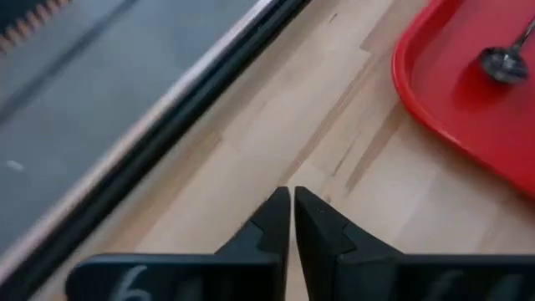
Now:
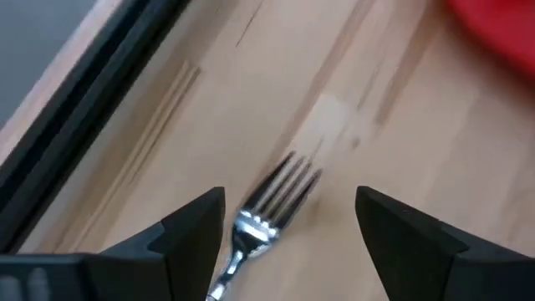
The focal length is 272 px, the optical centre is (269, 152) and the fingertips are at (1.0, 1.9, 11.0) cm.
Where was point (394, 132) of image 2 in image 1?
[361, 196]
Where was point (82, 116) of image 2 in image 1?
[141, 160]
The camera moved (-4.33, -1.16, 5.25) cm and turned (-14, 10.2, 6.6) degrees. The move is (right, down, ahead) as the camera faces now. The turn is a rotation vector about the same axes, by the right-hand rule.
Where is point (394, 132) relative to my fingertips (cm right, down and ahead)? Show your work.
In image 1: (361, 196)
Lens distortion: small
With the camera's turn undone = (361, 196) rotated by (14, -10.2, -6.6) degrees = (310, 121)
Disparity in x = 310 - 394 = -84 px
Pixels from centre = 310 - 269 = 41 px
Depth = (focal length * move right - pixels from centre * move ahead) / disparity = (272 * (-4.33) - 41 * 5.25) / (-84) = (-1177.76 - 215.25) / (-84) = -1393.01 / (-84) = 16.6 cm
Right of the camera = (x - centre x) * depth / focal length = (394 - 269) * 16.6 / 272 = 7.6 cm
Down from the camera = (y - centre y) * depth / focal length = (132 - 152) * 16.6 / 272 = -1.2 cm
From the fingertips = (right, down, depth) - fingertips = (7.6, -1.2, 16.6) - (1.0, 1.9, 11.0) = (6.6, -3.1, 5.6) cm
Between the fingers? no
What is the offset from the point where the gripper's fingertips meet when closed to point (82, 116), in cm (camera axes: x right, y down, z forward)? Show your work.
In image 1: (141, 160)
Lens distortion: small, but the point shifts too little to triangulate reliably
Depth ≈ 14.0 cm
Right of the camera ≈ -9.8 cm
Down from the camera ≈ -1.9 cm
From the fingertips = (right, down, depth) - fingertips = (-9.8, -1.9, 14.0) - (1.0, 1.9, 11.0) = (-10.8, -3.8, 3.0) cm
Between the fingers? no
